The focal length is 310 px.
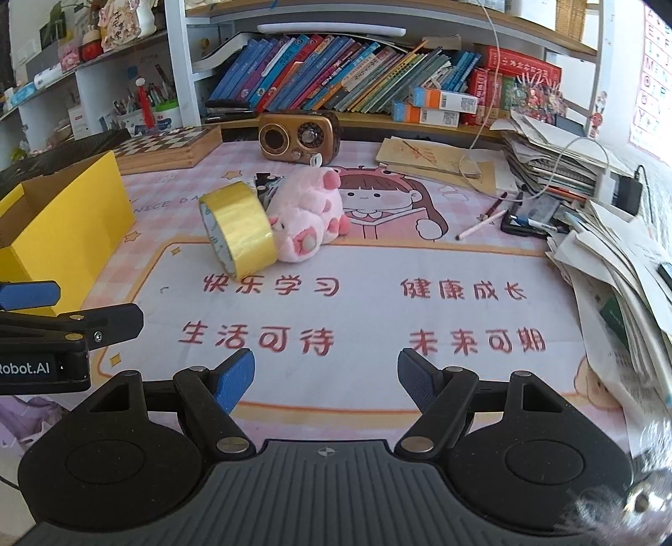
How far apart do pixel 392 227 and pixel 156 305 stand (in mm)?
275

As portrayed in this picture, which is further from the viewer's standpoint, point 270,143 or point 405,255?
point 270,143

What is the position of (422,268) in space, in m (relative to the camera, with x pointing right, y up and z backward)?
(0.099, 0.011, -0.309)

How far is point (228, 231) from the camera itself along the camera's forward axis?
0.817 feet

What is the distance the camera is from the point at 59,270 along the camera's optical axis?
23.8 centimetres

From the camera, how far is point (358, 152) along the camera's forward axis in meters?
0.540

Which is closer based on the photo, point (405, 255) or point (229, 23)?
point (405, 255)

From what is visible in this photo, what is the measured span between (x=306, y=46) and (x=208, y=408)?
712 millimetres

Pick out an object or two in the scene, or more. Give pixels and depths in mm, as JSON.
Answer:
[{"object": "brown retro radio", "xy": [300, 137], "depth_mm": 467}, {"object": "phone", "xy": [519, 228], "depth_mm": 350}, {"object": "pink plush pig", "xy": [309, 216], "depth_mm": 291}, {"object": "open yellow cardboard box", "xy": [63, 235], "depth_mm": 243}]

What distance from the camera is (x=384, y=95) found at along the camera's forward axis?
594mm

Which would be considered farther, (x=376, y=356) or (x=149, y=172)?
(x=149, y=172)

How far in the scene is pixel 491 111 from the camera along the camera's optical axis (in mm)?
567

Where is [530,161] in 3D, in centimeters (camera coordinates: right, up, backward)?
(34.6, 19.8, -41.8)

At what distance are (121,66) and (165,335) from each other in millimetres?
1023

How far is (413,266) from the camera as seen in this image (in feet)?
1.020

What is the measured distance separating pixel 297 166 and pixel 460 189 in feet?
0.873

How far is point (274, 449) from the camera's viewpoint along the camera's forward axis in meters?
0.055

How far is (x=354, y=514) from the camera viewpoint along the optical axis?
39 millimetres
